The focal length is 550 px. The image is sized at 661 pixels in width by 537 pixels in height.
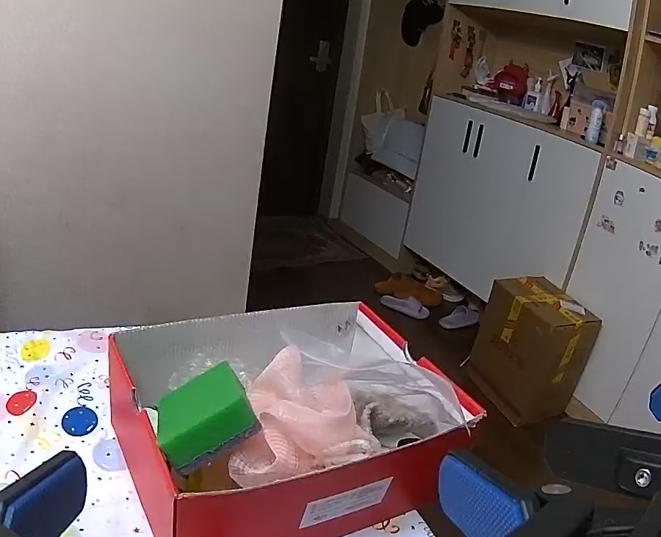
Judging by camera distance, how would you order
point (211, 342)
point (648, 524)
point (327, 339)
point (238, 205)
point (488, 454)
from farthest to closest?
point (488, 454) → point (238, 205) → point (327, 339) → point (211, 342) → point (648, 524)

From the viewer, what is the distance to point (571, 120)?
2136 millimetres

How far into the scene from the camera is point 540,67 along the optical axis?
2.394 m

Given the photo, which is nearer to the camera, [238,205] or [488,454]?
[238,205]

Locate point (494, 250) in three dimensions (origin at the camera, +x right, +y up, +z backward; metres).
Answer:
(0.718, 0.089, -2.331)

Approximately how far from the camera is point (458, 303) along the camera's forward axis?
2676mm

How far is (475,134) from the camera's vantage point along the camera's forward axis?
2.365 meters

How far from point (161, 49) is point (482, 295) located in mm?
1754

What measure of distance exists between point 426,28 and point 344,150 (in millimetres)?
908

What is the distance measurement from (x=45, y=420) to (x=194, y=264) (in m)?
0.991

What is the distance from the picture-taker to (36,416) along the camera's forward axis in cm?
48.7

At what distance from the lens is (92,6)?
1.056m

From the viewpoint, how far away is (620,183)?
1.763m

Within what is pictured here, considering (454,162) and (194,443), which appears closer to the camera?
(194,443)

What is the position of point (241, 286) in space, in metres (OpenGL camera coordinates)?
(-0.256, -0.052, -1.566)

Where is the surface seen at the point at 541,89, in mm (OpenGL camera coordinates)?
(1021, 866, -2403)

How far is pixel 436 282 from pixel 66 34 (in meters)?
2.098

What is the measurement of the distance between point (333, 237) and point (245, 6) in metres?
2.088

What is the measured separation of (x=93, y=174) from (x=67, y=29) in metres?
0.363

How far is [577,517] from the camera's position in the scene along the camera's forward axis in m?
0.083

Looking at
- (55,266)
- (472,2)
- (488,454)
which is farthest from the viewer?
(472,2)

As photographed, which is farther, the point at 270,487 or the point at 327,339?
the point at 327,339

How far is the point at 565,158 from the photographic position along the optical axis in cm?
196.5
